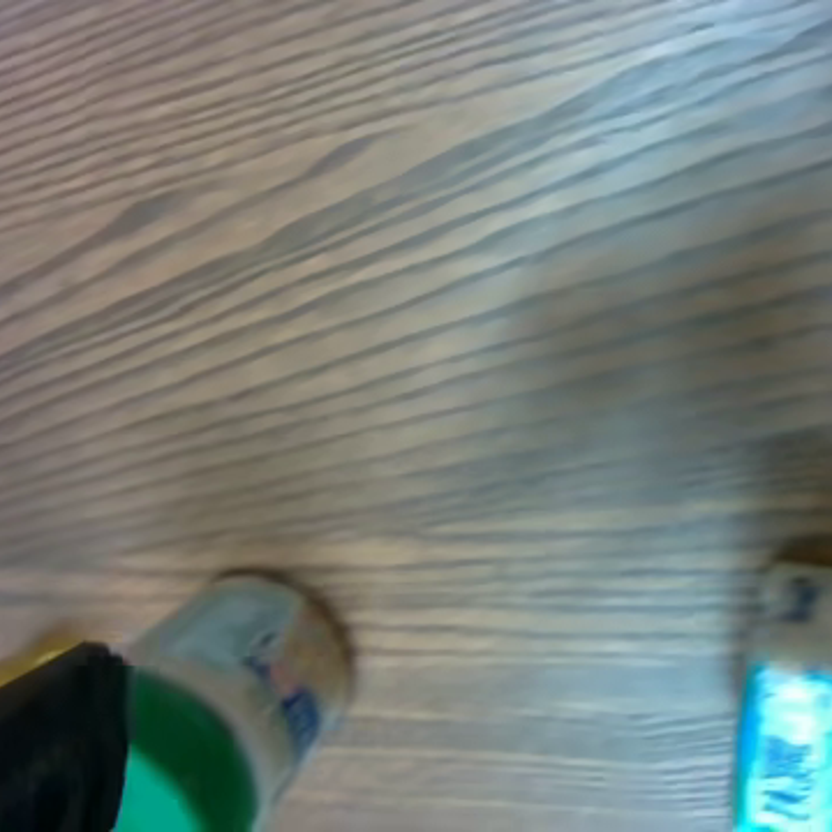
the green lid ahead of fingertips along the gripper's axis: 0.062 m
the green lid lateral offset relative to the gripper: Left: 0.086 m
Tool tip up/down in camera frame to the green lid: Down
